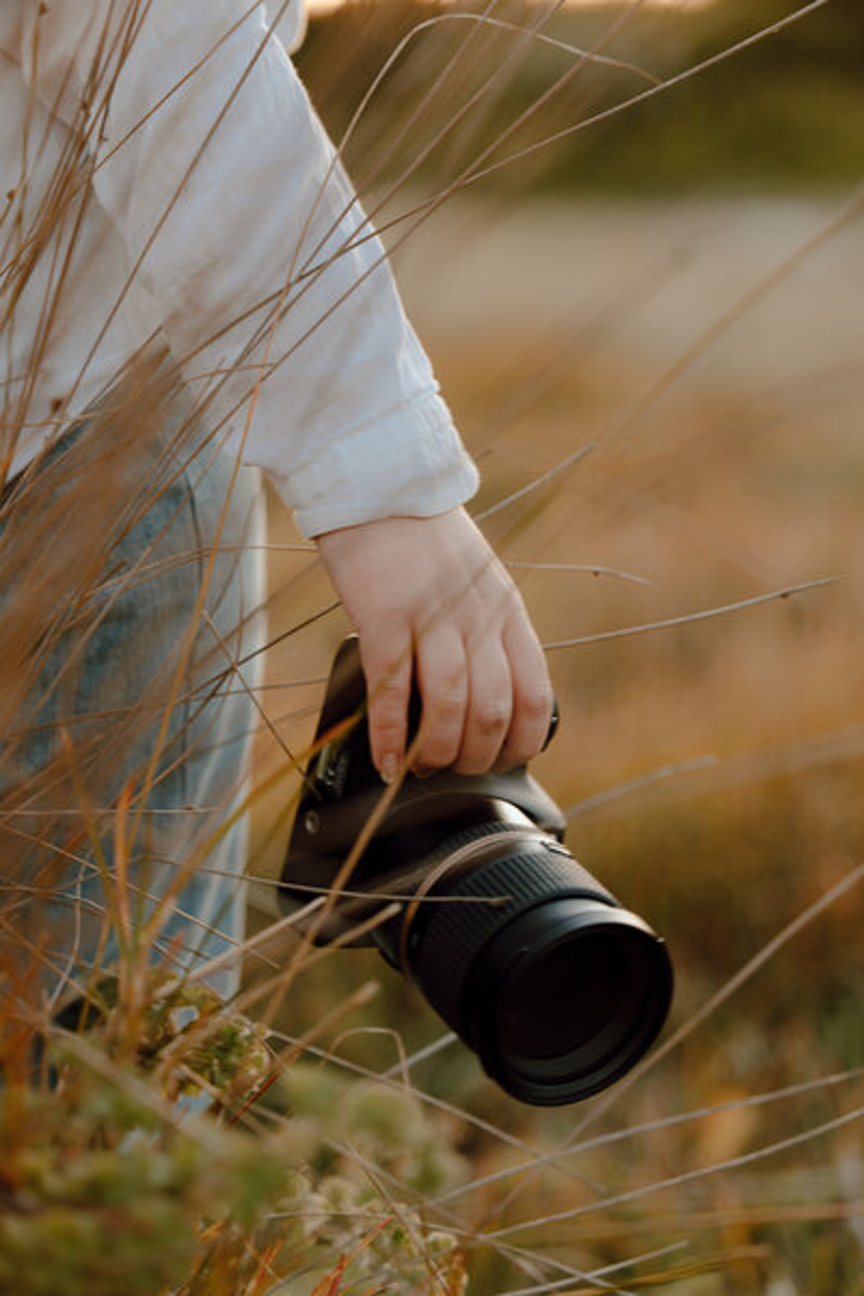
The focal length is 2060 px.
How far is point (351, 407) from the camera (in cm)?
80.9
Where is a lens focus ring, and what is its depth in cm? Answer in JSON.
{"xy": [484, 921], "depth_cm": 81.2}
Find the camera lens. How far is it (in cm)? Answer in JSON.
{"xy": [538, 966], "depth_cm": 86.5}
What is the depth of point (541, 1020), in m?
0.864
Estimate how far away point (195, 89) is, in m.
0.783
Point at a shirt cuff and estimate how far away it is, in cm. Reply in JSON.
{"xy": [383, 471], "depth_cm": 80.5}
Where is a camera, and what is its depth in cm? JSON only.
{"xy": [478, 910], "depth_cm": 81.8}
